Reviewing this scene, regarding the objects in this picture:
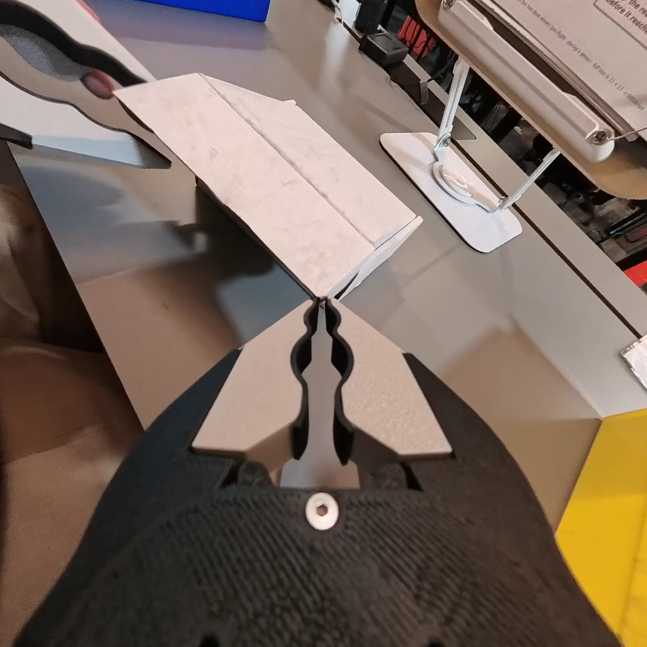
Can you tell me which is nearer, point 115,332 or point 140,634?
point 140,634

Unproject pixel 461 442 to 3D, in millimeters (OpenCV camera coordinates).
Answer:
(33, 29, 66)

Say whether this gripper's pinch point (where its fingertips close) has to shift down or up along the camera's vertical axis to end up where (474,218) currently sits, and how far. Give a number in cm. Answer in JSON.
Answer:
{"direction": "up", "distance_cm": 13.2}

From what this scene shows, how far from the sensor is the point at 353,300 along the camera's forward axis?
0.770 ft

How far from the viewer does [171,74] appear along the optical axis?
0.281 metres

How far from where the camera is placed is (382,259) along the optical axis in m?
0.230

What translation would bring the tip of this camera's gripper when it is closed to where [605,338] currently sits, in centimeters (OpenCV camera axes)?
(38.0, 3.5, 21.4)

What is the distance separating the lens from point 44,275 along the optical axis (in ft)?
0.778

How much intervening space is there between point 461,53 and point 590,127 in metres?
0.150

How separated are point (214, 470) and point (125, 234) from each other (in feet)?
0.632

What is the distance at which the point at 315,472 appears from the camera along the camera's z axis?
0.533ft

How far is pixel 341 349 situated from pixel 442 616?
0.071 metres

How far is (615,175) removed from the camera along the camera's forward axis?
233 millimetres

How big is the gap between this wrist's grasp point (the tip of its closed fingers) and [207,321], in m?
0.083

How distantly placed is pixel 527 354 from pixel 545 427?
76 mm

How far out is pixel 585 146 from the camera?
0.231 metres

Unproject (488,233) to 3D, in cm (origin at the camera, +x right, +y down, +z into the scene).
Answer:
(22.9, -12.5, 37.6)

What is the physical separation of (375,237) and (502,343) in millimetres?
208

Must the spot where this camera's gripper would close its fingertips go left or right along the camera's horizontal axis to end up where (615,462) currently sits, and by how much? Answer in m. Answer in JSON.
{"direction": "right", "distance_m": 0.240}

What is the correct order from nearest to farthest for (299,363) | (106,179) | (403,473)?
(403,473), (299,363), (106,179)

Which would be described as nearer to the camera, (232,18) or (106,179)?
(106,179)

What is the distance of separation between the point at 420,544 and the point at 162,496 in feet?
0.164

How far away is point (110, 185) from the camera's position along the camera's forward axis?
0.650ft

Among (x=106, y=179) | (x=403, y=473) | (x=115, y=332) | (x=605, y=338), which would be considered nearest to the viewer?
(x=403, y=473)

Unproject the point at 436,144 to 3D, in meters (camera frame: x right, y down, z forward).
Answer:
(0.173, -0.274, 0.415)

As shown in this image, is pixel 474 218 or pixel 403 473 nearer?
pixel 403 473

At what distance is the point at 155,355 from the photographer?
0.522 ft
